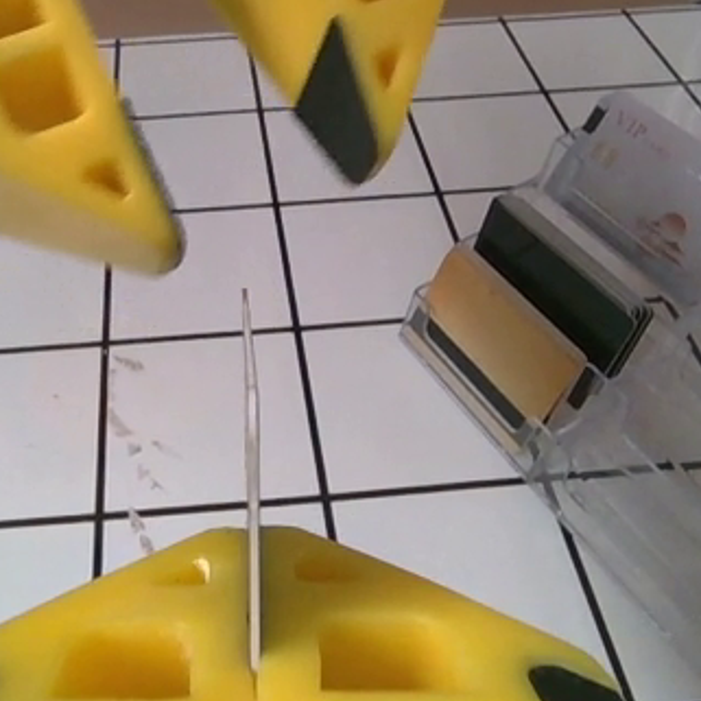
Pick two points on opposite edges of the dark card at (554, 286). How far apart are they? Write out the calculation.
True span: about 8.7 cm
Edges: (482, 232), (632, 345)
Span in the image = sqrt((632 - 482)^2 + (345 - 232)^2) = 188 px
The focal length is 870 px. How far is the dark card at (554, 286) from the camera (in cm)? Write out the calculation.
Depth = focal length * true span / span in the image = 870 * 8.7 / 188 = 40.3 cm
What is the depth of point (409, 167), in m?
0.546
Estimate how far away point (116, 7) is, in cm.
71.2
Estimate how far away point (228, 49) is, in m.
0.652
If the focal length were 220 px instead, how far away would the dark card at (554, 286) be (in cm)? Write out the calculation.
Depth = focal length * true span / span in the image = 220 * 8.7 / 188 = 10.2 cm
